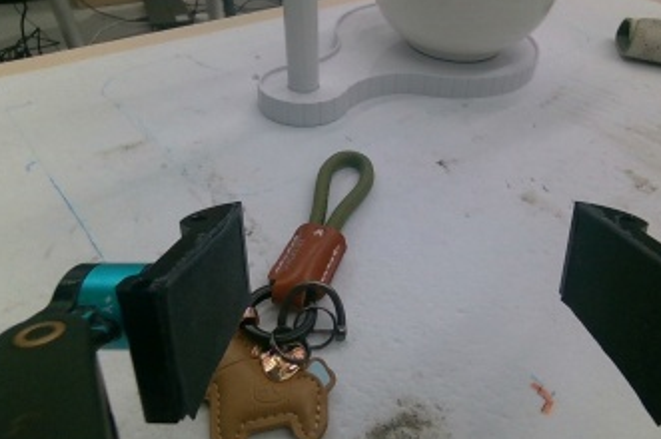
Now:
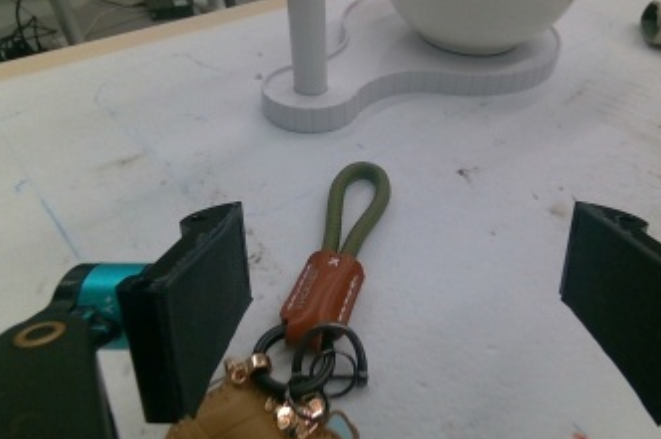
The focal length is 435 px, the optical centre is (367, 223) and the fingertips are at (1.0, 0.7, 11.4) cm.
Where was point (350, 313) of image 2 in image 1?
[332, 276]
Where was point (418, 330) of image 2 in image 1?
[394, 294]
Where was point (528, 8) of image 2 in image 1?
[507, 18]
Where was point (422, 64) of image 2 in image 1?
[408, 68]
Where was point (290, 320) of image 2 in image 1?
[277, 280]
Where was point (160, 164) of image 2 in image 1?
[161, 150]
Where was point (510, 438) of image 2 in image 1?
[473, 386]
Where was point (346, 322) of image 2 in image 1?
[328, 283]
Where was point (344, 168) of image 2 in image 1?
[332, 156]
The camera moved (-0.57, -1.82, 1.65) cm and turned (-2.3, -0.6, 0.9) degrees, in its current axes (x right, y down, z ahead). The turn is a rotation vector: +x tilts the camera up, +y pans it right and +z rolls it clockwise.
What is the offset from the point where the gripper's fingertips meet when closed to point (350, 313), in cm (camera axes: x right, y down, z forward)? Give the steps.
Match in image 1: (332, 276)
Lens distortion: small
Corrected for the turn = (332, 276) rotated by (2.3, 0.6, -0.9) degrees = (337, 259)
Disparity in y = 259 − 313 = -54 px
Pixels from centre = 259 − 223 = 36 px
Depth = (focal length × move down − pixels from centre × move ahead) / disparity = (435 × (-1.82) − 36 × 1.65) / (-54) = (-791.7 − 59.4) / (-54) = -851.1 / (-54) = 15.8 cm
Right of the camera = (x − centre x) × depth / focal length = (350 − 367) × 15.8 / 435 = -0.6 cm
Down from the camera = (y − centre y) × depth / focal length = (313 − 223) × 15.8 / 435 = 3.3 cm
Offset = (right, down, depth) − fingertips = (-0.6, 3.3, 15.8) − (1.0, 0.7, 11.4) = (-1.6, 2.6, 4.4) cm
Is that point where the fingertips would close? no
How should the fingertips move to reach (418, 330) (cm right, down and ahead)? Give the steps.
Match in image 1: (394, 294)
Lens distortion: small
Corrected for the turn = (394, 294) rotated by (2.3, 0.6, -0.9) degrees = (399, 276)
Disparity in y = 276 − 330 = -54 px
Pixels from centre = 276 − 223 = 53 px
Depth = (focal length × move down − pixels from centre × move ahead) / disparity = (435 × (-1.82) − 53 × 1.65) / (-54) = (-791.7 − 87.45) / (-54) = -879.15 / (-54) = 16.3 cm
Right of the camera = (x − centre x) × depth / focal length = (418 − 367) × 16.3 / 435 = 1.9 cm
Down from the camera = (y − centre y) × depth / focal length = (330 − 223) × 16.3 / 435 = 4.0 cm
Offset = (right, down, depth) − fingertips = (1.9, 4.0, 16.3) − (1.0, 0.7, 11.4) = (0.9, 3.3, 4.9) cm
Is that point where the fingertips would close? no
